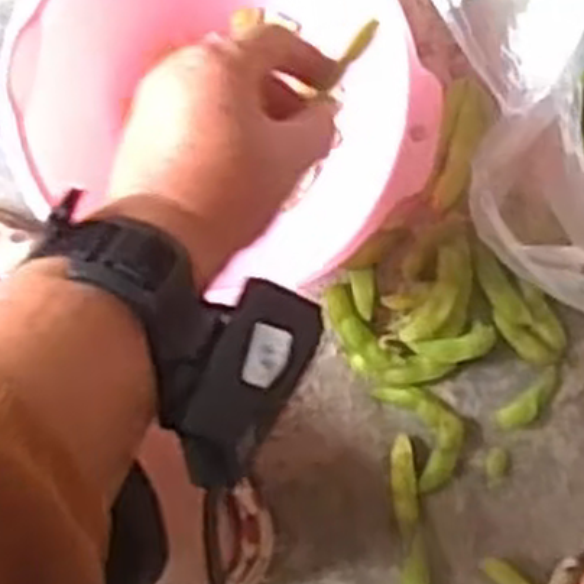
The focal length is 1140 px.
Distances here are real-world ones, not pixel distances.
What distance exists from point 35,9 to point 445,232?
0.789ft

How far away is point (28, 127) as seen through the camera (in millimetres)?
556

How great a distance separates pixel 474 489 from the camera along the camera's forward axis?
0.63 m

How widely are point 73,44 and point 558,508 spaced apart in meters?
0.36

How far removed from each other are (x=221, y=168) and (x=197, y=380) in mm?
89

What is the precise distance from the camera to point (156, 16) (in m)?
0.59

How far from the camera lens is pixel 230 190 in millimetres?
432

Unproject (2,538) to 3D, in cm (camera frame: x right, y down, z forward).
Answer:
(-7.2, 6.1, 29.5)

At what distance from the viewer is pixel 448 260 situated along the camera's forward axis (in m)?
0.61

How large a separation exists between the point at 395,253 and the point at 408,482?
0.411ft

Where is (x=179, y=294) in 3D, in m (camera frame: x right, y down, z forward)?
(-0.038, 0.000, 0.396)

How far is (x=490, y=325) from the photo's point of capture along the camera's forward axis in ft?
2.00

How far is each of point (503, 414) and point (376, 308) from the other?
0.09m

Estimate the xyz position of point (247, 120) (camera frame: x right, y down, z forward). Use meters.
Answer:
(-0.017, -0.067, 0.440)

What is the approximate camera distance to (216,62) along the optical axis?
0.44 m

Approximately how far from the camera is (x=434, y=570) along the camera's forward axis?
63.6cm

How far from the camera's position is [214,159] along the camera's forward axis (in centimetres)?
42.6

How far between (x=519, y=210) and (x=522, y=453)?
0.442ft
